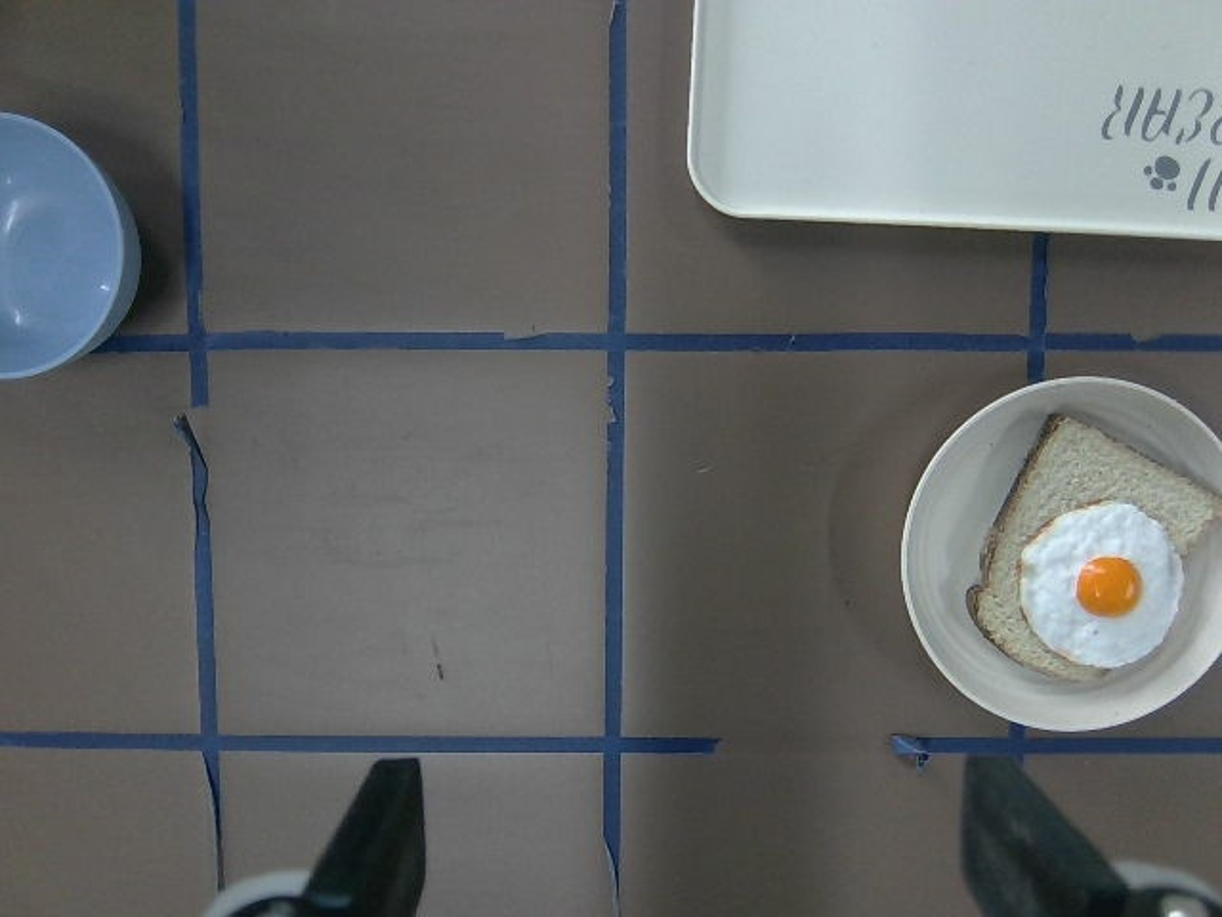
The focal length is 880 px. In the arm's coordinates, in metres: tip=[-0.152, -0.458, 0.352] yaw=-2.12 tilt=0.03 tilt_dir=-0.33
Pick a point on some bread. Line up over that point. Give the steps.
Bread: pixel (1075, 467)
Spot straight below the gripper: (641, 511)
Offset right in the image ≈ 0.242 m
Offset up in the image ≈ 0.025 m
Image right, in the arm's axes = (cos(yaw), sin(yaw)) = (cos(-2.12), sin(-2.12)) = (-0.522, -0.853)
Image up, in the arm's axes = (-sin(yaw), cos(yaw)) = (0.853, -0.522)
Move = offset right × image right + offset up × image up = 0.242 × (-0.522, -0.853) + 0.025 × (0.853, -0.522) = (-0.105, -0.219) m
Target = tip + move = (-0.152, -0.458) + (-0.105, -0.219) = (-0.257, -0.677) m
Distance to move = √((-0.105)² + (-0.219)²) = 0.243 m
Lined up before moving (within 0.02 m)? 0.243 ≥ 0.02, so no
